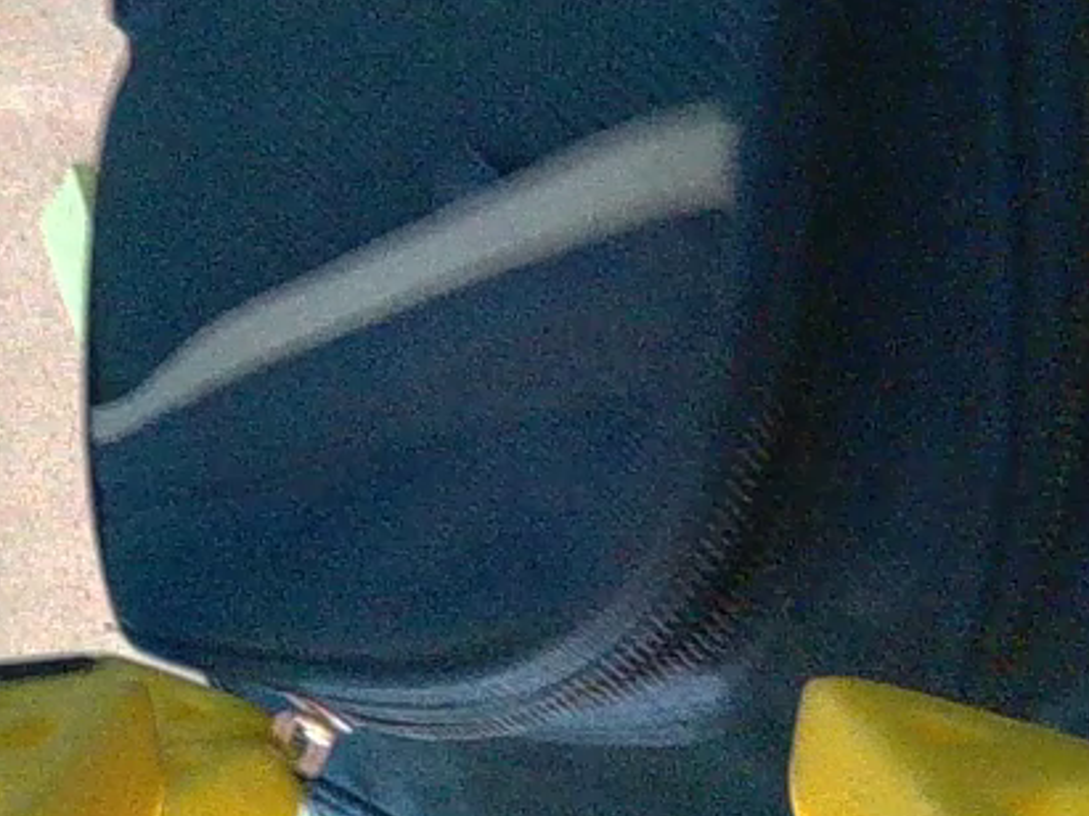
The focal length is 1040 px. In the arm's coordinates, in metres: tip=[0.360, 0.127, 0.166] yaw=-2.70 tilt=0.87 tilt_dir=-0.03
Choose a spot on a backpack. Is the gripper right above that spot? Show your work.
Backpack: at (936, 321)
Where the gripper would land: (757, 601)
Error right in the picture: about 0.012 m
Error up in the picture: about 0.033 m
Picture right, in the arm's axes = (cos(yaw), sin(yaw)) = (cos(-2.70), sin(-2.70)) = (-0.904, -0.427)
Picture up, in the arm's axes = (-sin(yaw), cos(yaw)) = (0.427, -0.904)
Move = error right * picture right + error up * picture up = 0.012 * (-0.904, -0.427) + 0.033 * (0.427, -0.904) = (0.003, -0.035) m
Goal = tip + move = (0.360, 0.127) + (0.003, -0.035) = (0.363, 0.092) m
Distance to move = sqrt(0.003^2 + (-0.035)^2) = 0.035 m
Lined up (within 0.02 m)? 0.035 >= 0.02, so no
